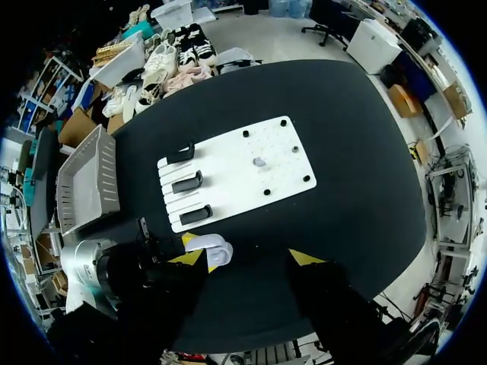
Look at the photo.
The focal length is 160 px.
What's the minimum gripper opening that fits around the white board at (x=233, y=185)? roughly 16.0 centimeters
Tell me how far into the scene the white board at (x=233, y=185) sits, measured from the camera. roughly 29.7 centimeters
